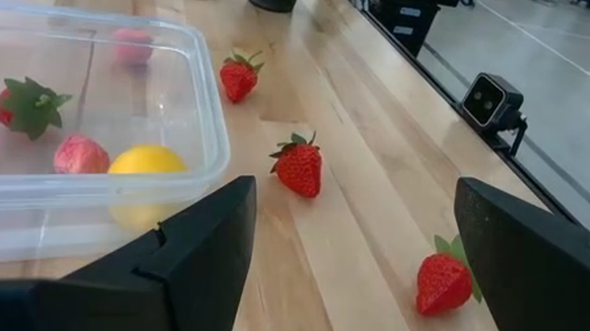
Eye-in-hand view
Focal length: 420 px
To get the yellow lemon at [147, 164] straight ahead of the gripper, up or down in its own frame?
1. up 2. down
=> 2
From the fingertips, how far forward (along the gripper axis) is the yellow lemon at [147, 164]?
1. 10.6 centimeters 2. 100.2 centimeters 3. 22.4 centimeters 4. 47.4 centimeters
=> 1
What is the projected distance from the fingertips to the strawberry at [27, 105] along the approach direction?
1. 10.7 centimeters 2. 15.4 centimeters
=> 2
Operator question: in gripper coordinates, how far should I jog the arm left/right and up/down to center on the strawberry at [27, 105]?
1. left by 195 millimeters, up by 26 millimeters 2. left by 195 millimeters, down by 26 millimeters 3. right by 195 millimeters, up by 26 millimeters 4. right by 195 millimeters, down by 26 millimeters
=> 2
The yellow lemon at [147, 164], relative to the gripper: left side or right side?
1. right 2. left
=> 2
